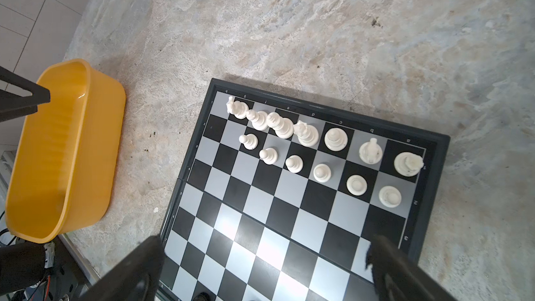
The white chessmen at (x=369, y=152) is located 12.9 cm from the end effector's fingertips.
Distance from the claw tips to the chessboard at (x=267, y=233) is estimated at 12.8 cm.
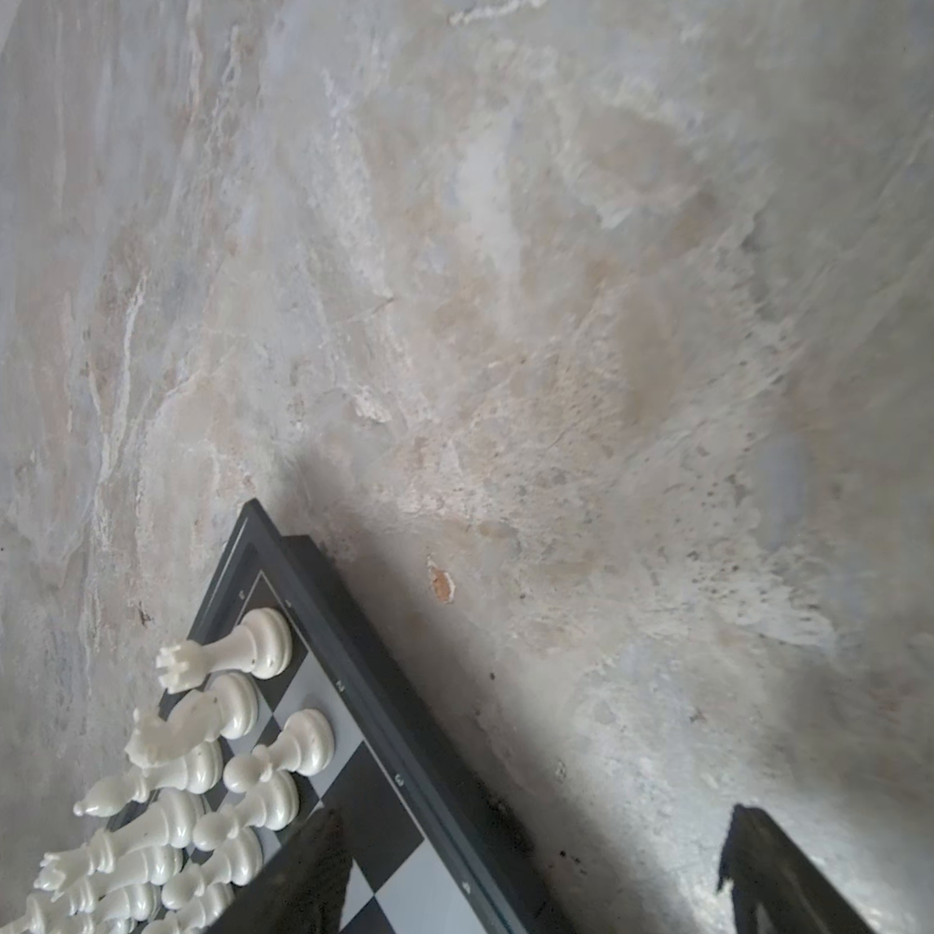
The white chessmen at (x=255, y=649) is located 9.3 cm from the end effector's fingertips.
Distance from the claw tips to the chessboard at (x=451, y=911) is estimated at 5.4 cm.
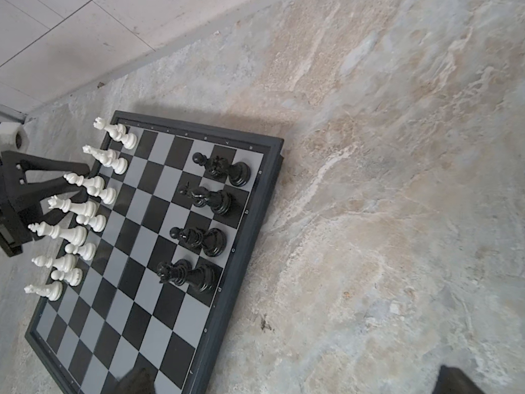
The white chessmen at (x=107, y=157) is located 34.1 cm from the end effector's fingertips.
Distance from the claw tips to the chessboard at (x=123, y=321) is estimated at 25.7 cm.
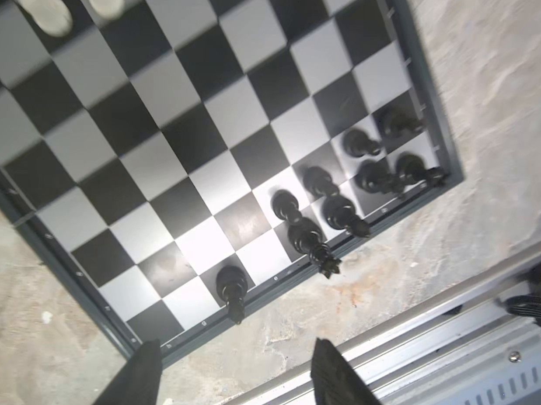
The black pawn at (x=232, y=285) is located 8.7 cm from the end effector's fingertips.
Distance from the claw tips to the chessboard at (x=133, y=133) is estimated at 11.8 cm.
